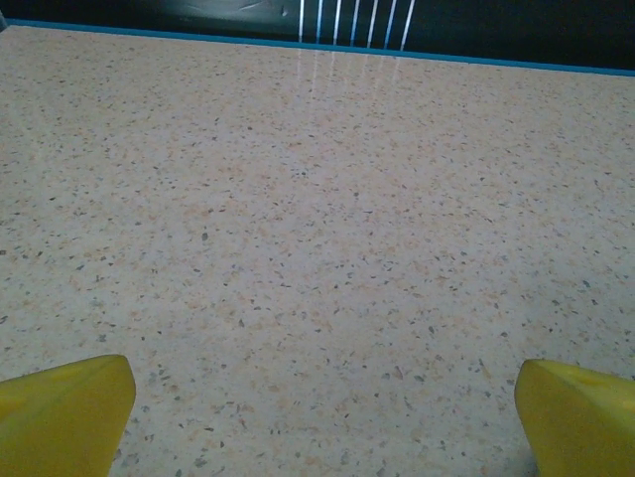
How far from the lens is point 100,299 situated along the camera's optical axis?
179 millimetres

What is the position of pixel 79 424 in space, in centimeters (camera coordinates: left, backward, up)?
(4.7, -7.5, -3.7)

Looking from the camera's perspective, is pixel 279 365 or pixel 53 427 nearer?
pixel 53 427

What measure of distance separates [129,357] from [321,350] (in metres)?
0.082

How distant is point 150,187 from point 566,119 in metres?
0.337

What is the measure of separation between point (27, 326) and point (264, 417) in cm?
11.2

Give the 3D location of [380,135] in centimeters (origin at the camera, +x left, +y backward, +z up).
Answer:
(-4.7, -28.8, 7.6)

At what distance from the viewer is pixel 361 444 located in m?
0.148

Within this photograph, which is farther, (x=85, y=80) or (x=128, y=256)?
(x=85, y=80)

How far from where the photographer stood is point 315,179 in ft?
0.814

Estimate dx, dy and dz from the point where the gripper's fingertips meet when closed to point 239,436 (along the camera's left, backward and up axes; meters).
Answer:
(0.031, -0.053, -0.042)

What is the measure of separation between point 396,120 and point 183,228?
18.5cm

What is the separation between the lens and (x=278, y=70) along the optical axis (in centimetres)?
34.1

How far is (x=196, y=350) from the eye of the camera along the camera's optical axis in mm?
167

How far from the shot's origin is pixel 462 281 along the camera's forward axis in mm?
204

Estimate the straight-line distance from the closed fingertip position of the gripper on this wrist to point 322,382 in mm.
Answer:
75

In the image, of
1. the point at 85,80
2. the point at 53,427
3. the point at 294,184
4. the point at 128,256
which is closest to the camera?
the point at 53,427

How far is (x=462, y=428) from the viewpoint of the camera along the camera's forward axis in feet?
0.510

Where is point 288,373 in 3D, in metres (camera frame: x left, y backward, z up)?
(0.012, -0.165, -0.058)

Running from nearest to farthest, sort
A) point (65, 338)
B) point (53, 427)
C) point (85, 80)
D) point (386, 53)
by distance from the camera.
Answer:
point (53, 427) < point (65, 338) < point (85, 80) < point (386, 53)

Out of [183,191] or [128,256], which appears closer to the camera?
[128,256]

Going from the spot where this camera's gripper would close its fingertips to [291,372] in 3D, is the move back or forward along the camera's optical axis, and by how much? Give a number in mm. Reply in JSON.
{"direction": "forward", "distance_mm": 72}

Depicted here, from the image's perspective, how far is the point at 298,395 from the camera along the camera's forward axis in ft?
0.521

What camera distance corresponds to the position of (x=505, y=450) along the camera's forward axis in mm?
151

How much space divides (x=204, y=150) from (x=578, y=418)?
9.56 inches

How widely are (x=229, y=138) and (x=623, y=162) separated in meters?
0.297

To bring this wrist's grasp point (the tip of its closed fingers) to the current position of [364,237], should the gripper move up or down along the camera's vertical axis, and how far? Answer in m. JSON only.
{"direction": "up", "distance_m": 0.035}
